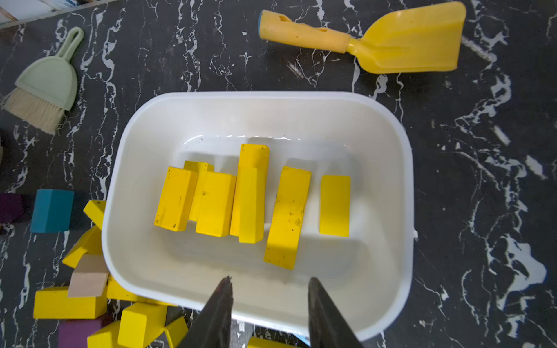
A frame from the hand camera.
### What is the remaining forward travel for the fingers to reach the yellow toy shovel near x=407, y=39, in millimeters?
175 mm

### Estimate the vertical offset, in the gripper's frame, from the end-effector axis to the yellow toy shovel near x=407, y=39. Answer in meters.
up by 0.116 m

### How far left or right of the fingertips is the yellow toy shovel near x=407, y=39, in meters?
right by 0.139 m

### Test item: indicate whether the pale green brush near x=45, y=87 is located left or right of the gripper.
left

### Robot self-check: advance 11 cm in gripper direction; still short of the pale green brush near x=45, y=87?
yes

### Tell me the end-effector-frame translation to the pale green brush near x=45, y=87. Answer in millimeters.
left by 342 mm, then up by 69 mm, then forward by 255 mm

